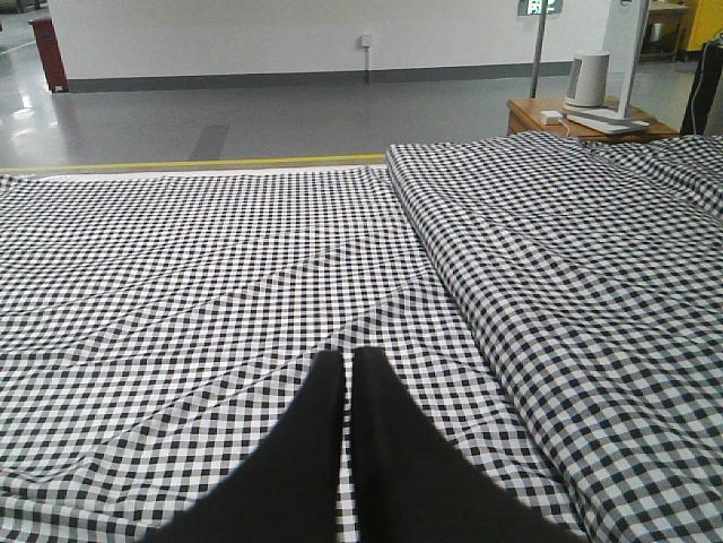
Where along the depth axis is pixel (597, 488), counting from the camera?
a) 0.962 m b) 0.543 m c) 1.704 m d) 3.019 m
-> b
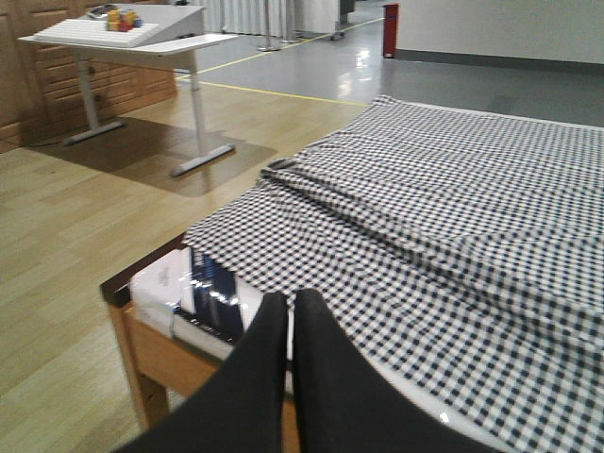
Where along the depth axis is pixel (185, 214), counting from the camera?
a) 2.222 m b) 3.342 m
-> a
